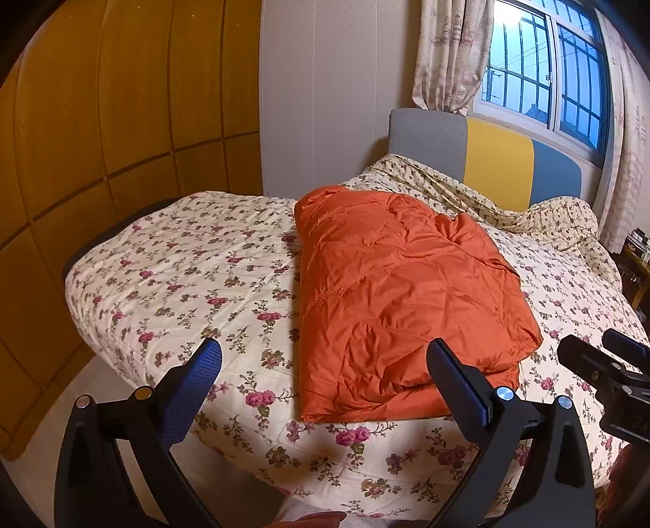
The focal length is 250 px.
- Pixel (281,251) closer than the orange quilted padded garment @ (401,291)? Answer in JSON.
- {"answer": false}
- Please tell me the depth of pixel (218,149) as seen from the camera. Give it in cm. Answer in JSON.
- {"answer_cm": 127.6}
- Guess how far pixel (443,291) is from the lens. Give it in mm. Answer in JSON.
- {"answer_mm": 220}
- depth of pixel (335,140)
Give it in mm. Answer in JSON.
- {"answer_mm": 1461}
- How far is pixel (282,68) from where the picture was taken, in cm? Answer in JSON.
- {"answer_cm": 127.0}
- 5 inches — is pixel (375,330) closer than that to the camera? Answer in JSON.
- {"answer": false}
